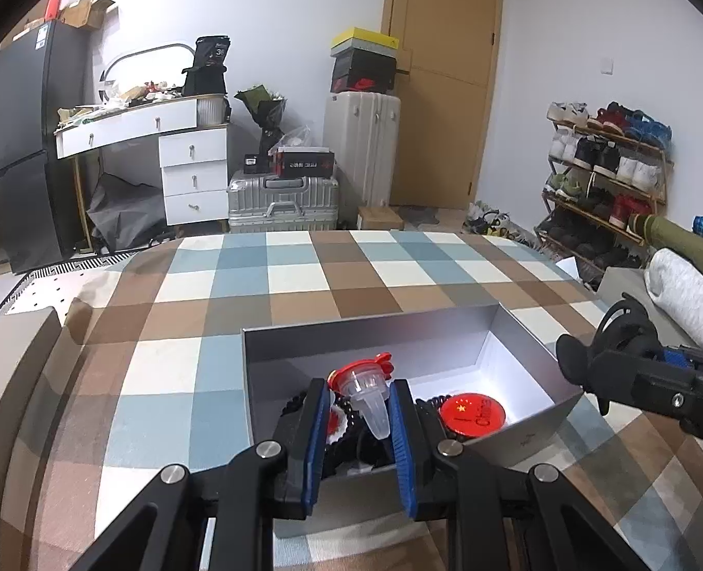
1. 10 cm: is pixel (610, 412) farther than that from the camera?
Yep.
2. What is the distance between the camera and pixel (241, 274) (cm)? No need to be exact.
Its depth is about 35 cm.
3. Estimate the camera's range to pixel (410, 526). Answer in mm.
About 132 mm from the camera.
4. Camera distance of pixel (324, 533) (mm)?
I'd estimate 126 mm.
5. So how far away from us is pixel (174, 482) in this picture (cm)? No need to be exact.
That's 6 cm.
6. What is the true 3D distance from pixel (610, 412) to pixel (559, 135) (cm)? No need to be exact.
~155 cm
